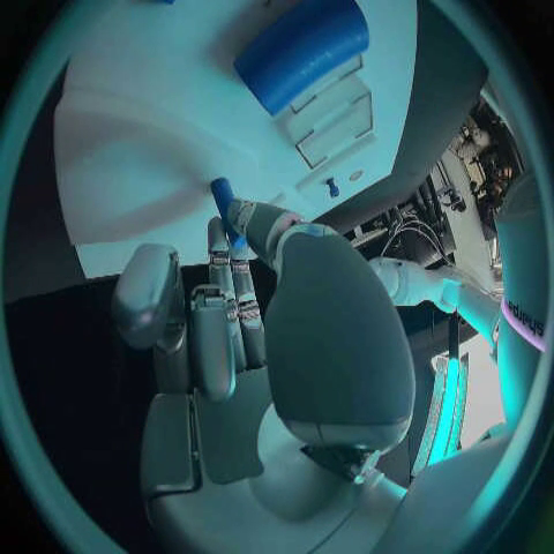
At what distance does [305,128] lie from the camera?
9.6 centimetres

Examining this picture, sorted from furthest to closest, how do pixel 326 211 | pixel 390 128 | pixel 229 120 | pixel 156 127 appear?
pixel 326 211, pixel 390 128, pixel 229 120, pixel 156 127

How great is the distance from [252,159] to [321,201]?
0.163m

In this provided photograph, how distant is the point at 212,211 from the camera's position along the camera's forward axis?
6.34 inches

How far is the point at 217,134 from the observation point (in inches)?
3.45

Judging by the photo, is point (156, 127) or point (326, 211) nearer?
point (156, 127)

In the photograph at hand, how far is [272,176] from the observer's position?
0.156 metres

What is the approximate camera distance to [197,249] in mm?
228

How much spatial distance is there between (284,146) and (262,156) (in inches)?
0.84

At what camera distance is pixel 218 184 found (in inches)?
4.62

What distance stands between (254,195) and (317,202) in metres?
0.124

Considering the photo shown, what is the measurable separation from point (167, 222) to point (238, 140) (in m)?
0.097

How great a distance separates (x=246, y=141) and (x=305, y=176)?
0.095 m

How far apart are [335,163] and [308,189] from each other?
47 mm

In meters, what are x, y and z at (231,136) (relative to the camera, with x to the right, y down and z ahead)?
(-0.031, -0.082, 0.095)

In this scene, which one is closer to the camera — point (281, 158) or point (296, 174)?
point (281, 158)

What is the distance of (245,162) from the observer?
0.404 feet

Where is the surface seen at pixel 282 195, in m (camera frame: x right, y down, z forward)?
(0.012, -0.084, 0.196)

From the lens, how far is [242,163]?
0.405ft

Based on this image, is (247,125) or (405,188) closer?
(247,125)

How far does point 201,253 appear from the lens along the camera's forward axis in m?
0.245

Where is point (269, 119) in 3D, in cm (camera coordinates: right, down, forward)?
(-0.3, -9.2, 9.3)

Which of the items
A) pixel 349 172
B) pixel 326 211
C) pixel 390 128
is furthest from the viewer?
pixel 326 211
